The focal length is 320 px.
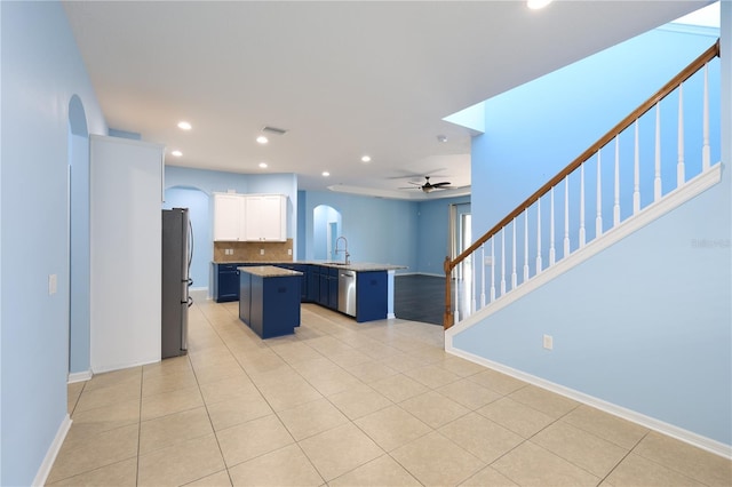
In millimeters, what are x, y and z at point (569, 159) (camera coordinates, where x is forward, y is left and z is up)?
(3781, -2407, 997)

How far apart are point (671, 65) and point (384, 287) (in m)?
4.44

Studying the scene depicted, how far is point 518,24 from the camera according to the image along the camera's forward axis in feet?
7.68

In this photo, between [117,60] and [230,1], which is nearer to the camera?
[230,1]

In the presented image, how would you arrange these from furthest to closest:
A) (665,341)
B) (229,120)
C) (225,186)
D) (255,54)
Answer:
1. (225,186)
2. (229,120)
3. (255,54)
4. (665,341)

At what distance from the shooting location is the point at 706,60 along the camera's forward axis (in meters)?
2.12

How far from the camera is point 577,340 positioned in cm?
273

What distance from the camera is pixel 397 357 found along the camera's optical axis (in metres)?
3.71

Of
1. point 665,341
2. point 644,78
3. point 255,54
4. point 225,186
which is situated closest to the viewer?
point 665,341

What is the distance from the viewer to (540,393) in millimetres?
2852

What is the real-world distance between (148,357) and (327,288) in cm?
322

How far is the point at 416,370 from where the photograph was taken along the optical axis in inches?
131

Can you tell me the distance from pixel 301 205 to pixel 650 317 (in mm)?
8870

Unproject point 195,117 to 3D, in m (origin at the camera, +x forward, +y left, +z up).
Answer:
(4.11, 2.21, 1.63)

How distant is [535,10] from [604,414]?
120 inches

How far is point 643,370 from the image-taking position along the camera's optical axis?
7.73 ft

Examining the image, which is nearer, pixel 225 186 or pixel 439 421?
pixel 439 421

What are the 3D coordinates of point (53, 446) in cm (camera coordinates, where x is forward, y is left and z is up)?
(197, 193, -125)

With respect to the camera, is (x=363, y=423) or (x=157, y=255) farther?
(x=157, y=255)

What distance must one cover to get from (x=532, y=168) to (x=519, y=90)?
3.49ft

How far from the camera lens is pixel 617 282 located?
8.18ft

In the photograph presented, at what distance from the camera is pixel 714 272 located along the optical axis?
2.06 metres

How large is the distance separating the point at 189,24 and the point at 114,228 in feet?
7.00
